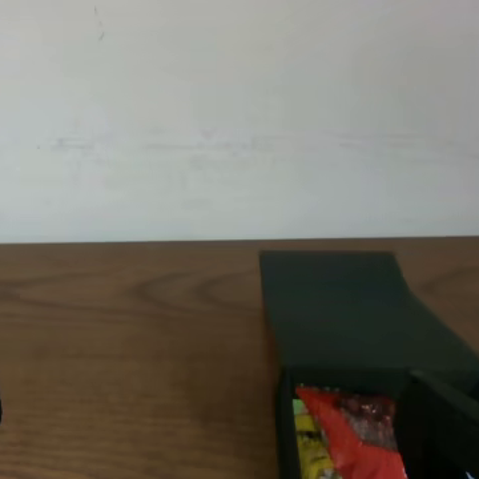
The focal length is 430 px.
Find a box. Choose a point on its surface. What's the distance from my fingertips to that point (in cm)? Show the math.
Where the fingertips would meet: pixel (188, 393), depth: about 9.5 cm
Box: pixel (357, 331), depth: about 49.6 cm
Forward = object depth - fingertip depth = 49.6 - 9.5 = 40.1 cm
Right of the fingertips: about 19.0 cm
Down from the fingertips: about 7.2 cm
Distance = sqrt(forward^2 + right^2 + down^2) = sqrt(40.1^2 + 19.0^2 + 7.2^2) = 45.0 cm
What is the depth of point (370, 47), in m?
0.531
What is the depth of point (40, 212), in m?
0.680
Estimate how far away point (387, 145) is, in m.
0.608
